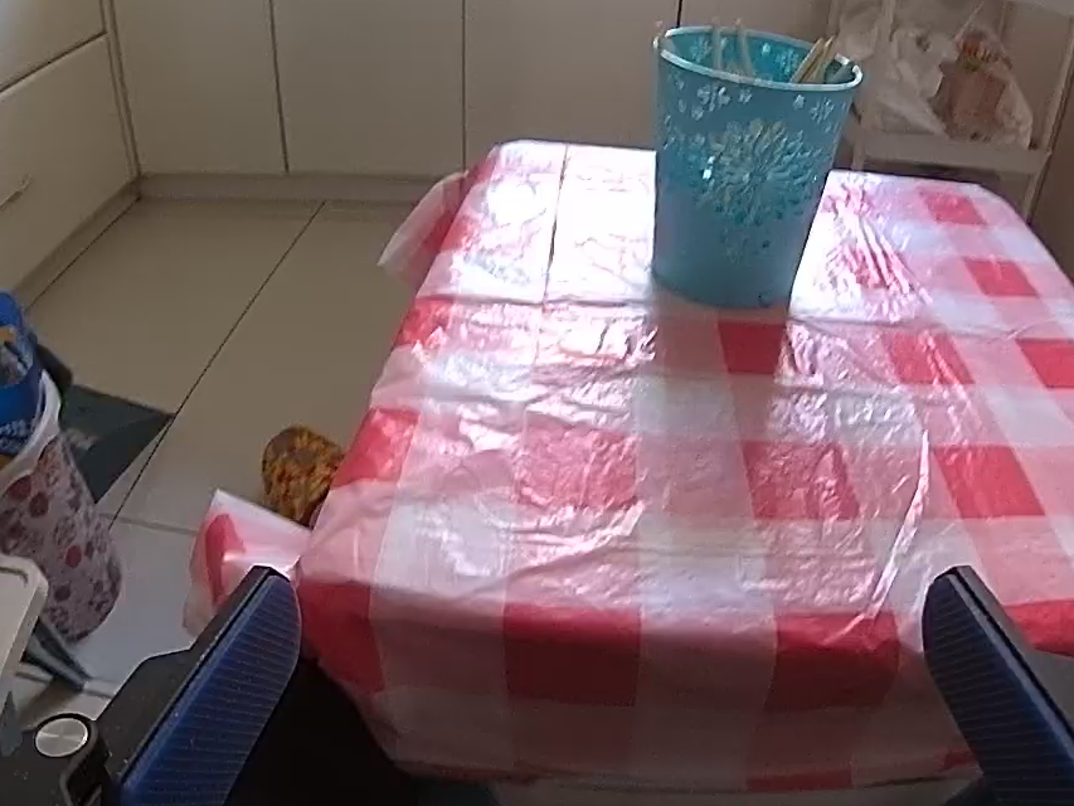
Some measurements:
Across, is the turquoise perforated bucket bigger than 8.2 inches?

No

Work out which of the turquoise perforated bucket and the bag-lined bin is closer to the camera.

turquoise perforated bucket

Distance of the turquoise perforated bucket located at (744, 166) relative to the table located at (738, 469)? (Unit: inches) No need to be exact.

7

